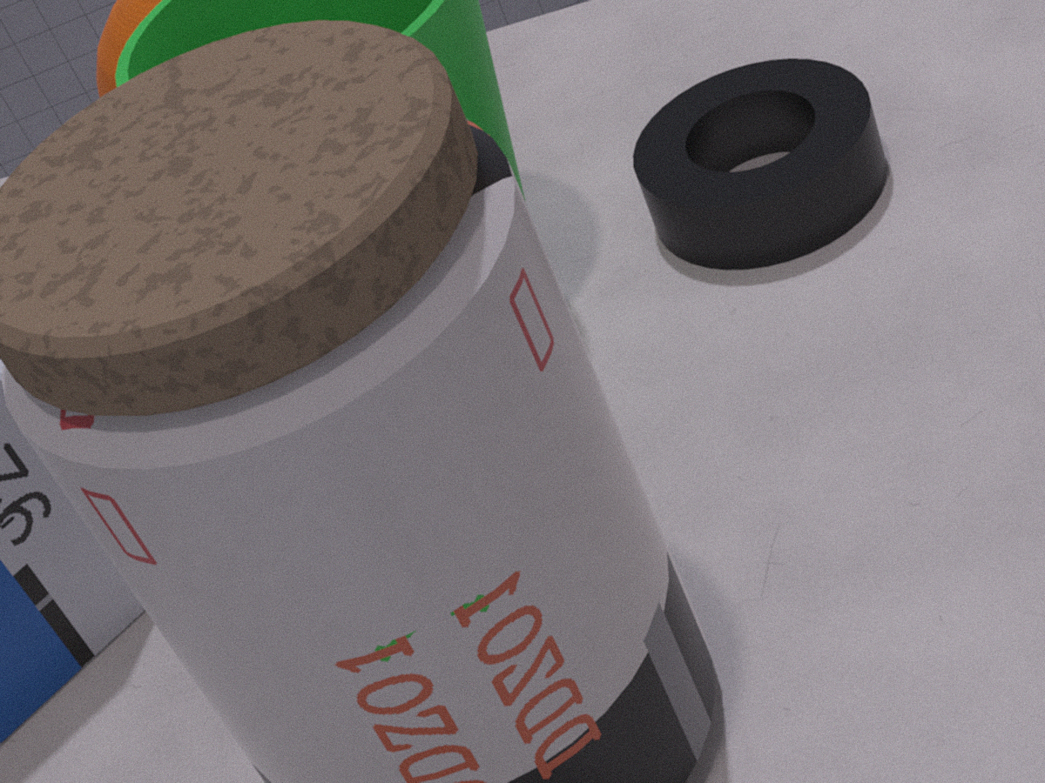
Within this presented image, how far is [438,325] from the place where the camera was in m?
0.262

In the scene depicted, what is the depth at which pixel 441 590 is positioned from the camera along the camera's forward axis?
280 mm

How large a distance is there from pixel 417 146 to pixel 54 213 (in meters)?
0.059

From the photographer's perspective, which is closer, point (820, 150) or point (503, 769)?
point (503, 769)

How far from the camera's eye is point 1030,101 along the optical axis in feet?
1.498

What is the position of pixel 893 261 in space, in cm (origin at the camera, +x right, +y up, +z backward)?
(8.4, 3.0, -43.0)

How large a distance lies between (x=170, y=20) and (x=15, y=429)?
4.33 inches

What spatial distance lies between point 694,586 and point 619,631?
70 millimetres

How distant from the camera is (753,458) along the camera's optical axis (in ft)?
1.304

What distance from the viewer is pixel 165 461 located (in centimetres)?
26.0

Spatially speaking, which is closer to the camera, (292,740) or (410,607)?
(410,607)

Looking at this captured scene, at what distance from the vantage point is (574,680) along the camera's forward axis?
30.4 centimetres

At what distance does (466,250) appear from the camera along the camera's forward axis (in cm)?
26.8

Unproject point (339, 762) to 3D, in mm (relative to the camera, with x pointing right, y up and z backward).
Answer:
(-29, -60, -303)

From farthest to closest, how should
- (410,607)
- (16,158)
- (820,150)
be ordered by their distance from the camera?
(16,158), (820,150), (410,607)

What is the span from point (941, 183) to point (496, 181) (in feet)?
0.637

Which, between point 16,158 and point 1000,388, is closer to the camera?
point 1000,388

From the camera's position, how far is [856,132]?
1.436ft

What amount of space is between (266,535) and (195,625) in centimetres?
2.9

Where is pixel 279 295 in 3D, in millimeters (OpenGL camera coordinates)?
(-32, 13, -248)

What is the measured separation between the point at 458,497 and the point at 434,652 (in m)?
0.028

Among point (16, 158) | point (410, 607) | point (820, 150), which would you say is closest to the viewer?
point (410, 607)

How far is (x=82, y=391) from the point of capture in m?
0.259
